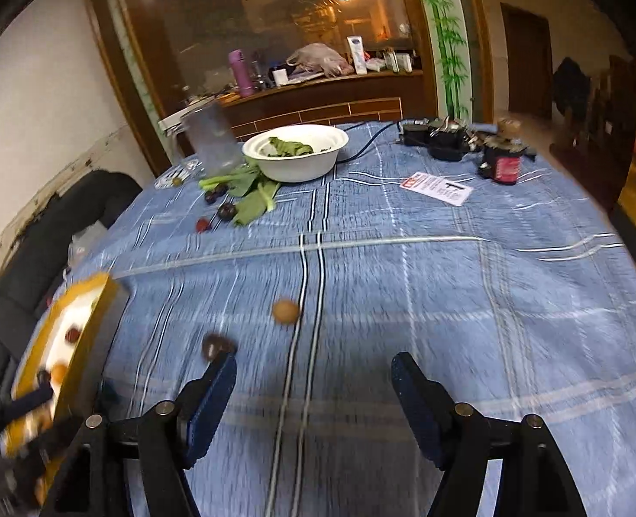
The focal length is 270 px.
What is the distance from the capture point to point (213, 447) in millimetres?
137

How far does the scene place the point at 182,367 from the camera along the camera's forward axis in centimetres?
18.9

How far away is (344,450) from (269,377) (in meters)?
0.075

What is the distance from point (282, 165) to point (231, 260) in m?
0.151

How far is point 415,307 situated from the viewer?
0.628 feet

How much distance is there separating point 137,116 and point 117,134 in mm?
245

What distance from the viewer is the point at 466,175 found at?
318 mm

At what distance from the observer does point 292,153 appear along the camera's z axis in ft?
1.199

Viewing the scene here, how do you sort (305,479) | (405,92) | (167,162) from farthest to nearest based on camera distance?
(167,162) → (405,92) → (305,479)

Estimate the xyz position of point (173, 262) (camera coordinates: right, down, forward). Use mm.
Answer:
(-164, 1, 272)

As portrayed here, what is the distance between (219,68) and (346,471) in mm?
1524

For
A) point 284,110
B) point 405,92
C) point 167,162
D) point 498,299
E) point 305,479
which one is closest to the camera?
point 305,479

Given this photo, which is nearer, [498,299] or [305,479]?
[305,479]

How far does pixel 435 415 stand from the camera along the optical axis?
6.4cm

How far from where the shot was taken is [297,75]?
0.950m

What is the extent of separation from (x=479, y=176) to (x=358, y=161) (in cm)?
18.4

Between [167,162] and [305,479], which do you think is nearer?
[305,479]

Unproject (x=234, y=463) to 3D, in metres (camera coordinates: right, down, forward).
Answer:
(-0.054, 0.131, 0.128)

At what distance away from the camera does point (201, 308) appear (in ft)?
0.768

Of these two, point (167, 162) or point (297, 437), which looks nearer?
point (297, 437)

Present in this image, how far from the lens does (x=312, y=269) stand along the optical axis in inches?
9.46

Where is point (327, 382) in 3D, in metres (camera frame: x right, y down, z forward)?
(0.007, 0.082, 0.162)

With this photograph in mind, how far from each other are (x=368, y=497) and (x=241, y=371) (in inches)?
4.99
